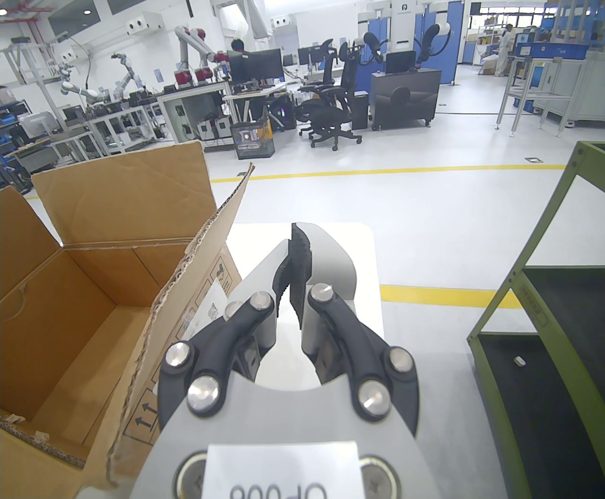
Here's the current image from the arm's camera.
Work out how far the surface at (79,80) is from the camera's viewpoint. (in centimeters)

457.8 cm.

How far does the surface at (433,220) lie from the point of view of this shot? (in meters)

1.531 m.

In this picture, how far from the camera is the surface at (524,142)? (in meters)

2.303 m.

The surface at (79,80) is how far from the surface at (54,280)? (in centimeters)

707.5 cm.

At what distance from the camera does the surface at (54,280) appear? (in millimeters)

354 mm.

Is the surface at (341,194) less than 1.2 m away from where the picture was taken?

Nope.

